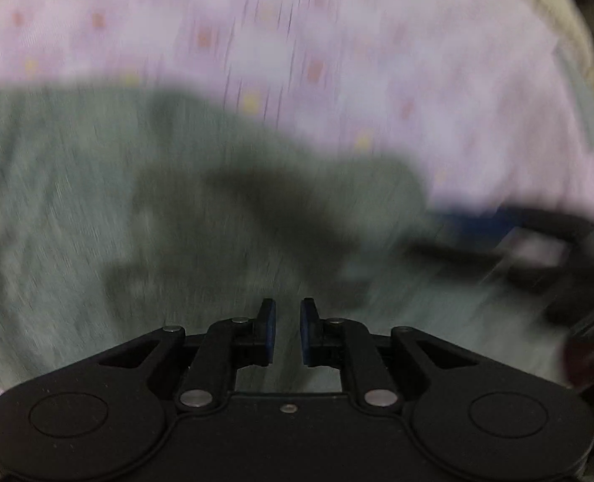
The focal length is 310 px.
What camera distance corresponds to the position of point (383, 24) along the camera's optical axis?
19.2 centimetres

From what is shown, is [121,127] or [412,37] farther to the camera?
[412,37]

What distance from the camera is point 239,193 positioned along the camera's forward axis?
0.476 ft

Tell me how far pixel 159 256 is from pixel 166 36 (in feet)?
0.380

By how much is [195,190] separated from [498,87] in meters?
0.304

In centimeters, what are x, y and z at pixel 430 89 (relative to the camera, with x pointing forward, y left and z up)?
(20.2, -10.0, 11.3)

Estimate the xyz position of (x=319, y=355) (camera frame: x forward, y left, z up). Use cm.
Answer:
(9.8, -0.7, -3.7)

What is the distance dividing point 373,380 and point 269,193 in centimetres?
10.5

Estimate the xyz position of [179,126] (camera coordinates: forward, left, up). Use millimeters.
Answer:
(135, 55, 54)

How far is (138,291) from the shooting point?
0.417 ft

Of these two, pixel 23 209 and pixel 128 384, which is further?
pixel 23 209

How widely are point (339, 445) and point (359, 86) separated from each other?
0.186m

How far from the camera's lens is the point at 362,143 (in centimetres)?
17.4

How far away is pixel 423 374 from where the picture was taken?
0.069 metres

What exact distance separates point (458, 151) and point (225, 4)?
189 mm

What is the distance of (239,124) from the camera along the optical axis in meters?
0.146

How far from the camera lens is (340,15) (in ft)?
0.579

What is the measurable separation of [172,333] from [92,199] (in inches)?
3.00

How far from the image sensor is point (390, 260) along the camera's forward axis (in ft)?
0.576

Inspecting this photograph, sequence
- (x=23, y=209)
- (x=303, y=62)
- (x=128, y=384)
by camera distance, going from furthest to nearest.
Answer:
(x=303, y=62) > (x=23, y=209) > (x=128, y=384)

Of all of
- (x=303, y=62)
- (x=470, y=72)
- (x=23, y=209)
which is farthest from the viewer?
(x=470, y=72)

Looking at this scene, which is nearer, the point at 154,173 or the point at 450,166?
the point at 154,173

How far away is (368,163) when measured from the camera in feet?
0.571
